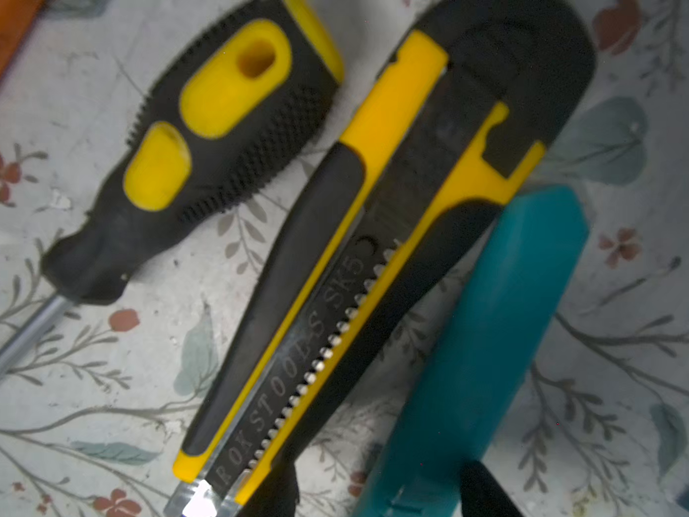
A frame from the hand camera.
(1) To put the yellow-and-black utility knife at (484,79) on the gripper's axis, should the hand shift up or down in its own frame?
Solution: up
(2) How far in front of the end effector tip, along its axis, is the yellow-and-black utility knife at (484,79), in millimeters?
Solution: 14
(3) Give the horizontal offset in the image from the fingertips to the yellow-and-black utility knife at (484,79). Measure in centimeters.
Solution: right by 2
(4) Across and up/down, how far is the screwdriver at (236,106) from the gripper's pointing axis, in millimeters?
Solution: left by 25, then up by 88
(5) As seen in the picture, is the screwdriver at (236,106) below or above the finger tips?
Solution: above
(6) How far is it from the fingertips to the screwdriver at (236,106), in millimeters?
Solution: 92
